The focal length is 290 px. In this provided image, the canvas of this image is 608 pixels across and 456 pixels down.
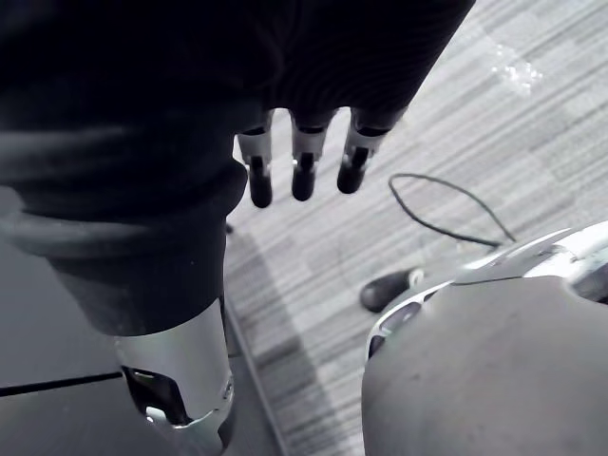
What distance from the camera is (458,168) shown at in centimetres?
56.5

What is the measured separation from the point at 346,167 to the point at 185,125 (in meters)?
0.128

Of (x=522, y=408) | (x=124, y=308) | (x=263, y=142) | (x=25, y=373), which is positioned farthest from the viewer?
(x=25, y=373)

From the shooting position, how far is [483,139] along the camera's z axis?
0.559 meters

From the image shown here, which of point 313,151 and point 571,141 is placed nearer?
point 313,151

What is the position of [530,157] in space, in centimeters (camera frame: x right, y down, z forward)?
(42.7, -14.8, 52.3)

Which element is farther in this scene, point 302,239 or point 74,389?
point 302,239

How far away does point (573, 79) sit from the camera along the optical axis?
524 mm

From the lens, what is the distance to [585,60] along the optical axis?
0.524 m

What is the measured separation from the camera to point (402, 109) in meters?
0.100

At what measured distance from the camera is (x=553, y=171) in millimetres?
506

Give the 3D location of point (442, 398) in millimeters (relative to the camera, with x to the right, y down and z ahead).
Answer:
(53, 58, 105)

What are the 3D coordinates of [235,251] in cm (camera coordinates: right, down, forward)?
(-15.2, 3.1, 72.0)

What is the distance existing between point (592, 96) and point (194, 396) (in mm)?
769

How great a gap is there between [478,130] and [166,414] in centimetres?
67.6

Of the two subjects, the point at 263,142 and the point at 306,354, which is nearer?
the point at 263,142

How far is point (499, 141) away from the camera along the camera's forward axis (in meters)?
0.547

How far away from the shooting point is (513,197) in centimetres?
52.0

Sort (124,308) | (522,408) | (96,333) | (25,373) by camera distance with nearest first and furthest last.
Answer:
(124,308) → (522,408) → (25,373) → (96,333)

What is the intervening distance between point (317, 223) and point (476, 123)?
1.222 ft

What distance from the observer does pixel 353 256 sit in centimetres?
61.2

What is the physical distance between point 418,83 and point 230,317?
2.204 feet

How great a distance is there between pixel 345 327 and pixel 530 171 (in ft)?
1.468
